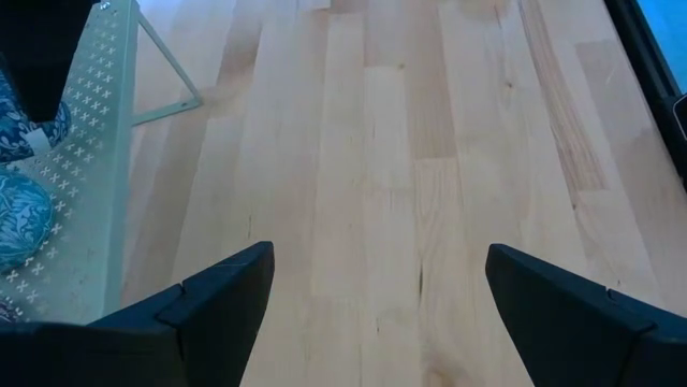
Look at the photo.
Comparing the spot at <382, 319> and the spot at <360, 135>, the more distant object is the spot at <360, 135>.
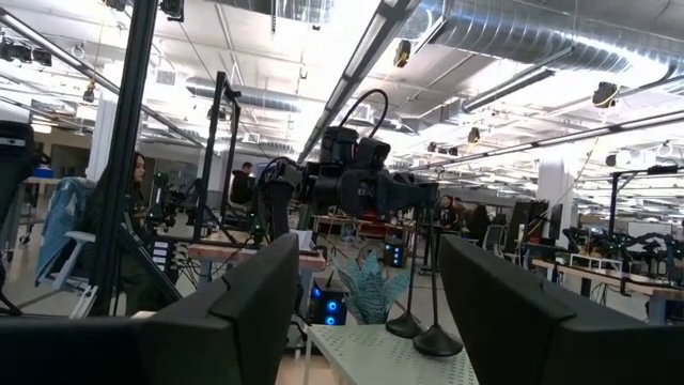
Comparing the spot at <353, 25> and the spot at <600, 204>, the more distant object is the spot at <600, 204>.
